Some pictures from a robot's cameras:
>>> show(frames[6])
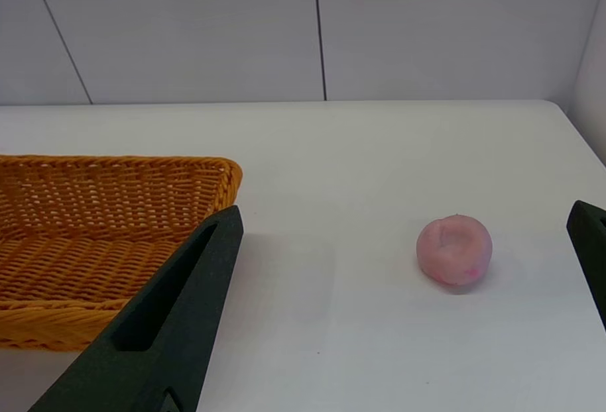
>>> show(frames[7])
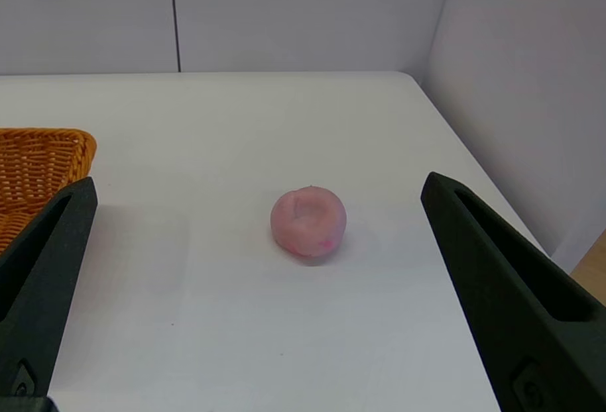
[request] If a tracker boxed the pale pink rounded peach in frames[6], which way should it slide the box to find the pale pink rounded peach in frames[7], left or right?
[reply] left
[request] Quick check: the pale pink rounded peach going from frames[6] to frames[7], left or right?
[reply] left
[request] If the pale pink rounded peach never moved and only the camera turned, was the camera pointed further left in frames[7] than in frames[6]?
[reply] no
